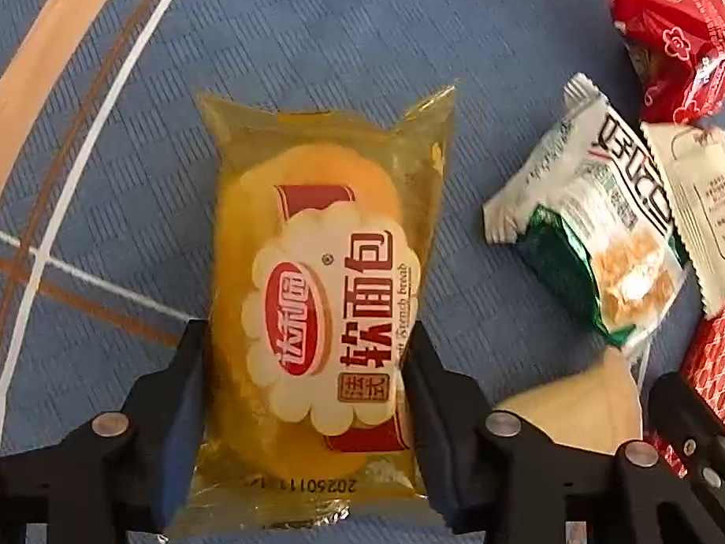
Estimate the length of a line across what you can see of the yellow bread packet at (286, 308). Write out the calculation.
Actual size ≈ 4.1 cm
Edge pixels: (211, 304), (417, 315)
Size in the image = √((417 − 211)² + (315 − 304)²) = 206 px
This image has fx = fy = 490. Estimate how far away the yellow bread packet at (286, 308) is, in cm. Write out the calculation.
Distance from the camera = focal length × actual size / size in the image = 490 × 4.1 / 206 = 9.8 cm
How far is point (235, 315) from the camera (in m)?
0.091
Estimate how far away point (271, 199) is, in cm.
9.4
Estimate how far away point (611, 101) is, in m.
0.156
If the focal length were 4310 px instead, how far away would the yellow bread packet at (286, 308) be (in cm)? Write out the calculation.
Distance from the camera = focal length × actual size / size in the image = 4310 × 4.1 / 206 = 85.8 cm
